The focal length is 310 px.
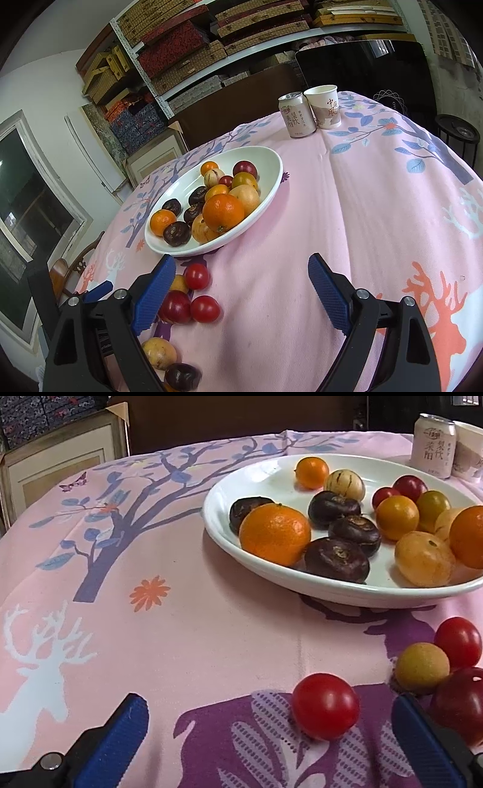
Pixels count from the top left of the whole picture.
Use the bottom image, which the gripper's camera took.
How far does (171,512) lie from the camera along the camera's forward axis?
31.2cm

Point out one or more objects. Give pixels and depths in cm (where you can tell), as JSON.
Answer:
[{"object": "tan round fruit", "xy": [423, 667], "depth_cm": 12.5}, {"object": "drink can", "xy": [433, 445], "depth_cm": 32.9}, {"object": "dark red plum", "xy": [470, 705], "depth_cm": 9.4}, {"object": "red tomato", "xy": [325, 706], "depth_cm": 11.9}, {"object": "white oval bowl", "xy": [234, 498]}]

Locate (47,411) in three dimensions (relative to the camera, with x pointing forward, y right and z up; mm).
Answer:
(959, -841, 778)

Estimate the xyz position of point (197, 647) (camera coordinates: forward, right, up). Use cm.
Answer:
(17.9, -2.6, -3.2)

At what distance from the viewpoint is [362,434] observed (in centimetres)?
51.3

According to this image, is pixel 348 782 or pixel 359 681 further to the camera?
pixel 359 681

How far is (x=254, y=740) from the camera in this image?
0.436 ft

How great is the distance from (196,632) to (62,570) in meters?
0.173

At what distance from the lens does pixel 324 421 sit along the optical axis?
98.5 centimetres

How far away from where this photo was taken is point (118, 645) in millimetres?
188

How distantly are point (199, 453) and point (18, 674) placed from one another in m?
0.416

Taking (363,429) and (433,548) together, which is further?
(363,429)

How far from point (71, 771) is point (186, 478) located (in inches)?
14.87

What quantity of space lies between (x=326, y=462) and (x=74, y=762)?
35.8cm

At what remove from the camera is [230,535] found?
0.777 feet

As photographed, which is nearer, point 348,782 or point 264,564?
point 348,782

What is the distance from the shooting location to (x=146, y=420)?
96.8 cm

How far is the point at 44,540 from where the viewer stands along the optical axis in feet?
1.054
